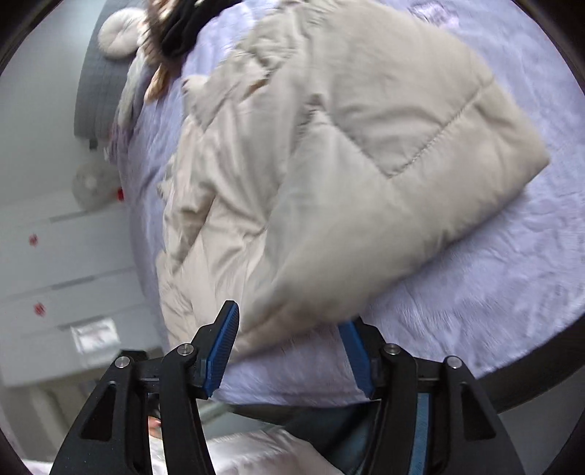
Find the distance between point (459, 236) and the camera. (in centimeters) 8
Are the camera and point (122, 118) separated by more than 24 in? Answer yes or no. yes
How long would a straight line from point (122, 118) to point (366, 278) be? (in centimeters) 133
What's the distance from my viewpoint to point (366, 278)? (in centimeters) 10
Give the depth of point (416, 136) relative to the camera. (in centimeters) 8
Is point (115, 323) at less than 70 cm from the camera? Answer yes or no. no
